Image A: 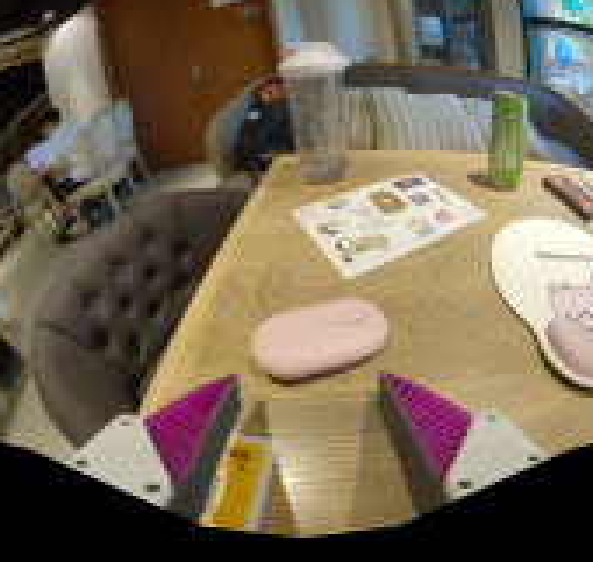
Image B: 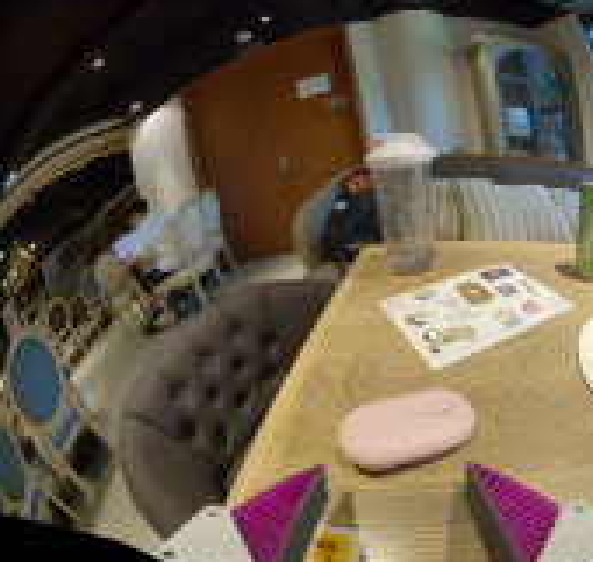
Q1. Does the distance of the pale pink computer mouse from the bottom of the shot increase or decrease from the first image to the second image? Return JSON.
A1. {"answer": "decrease"}

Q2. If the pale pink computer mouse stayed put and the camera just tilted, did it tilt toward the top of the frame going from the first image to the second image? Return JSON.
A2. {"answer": "yes"}

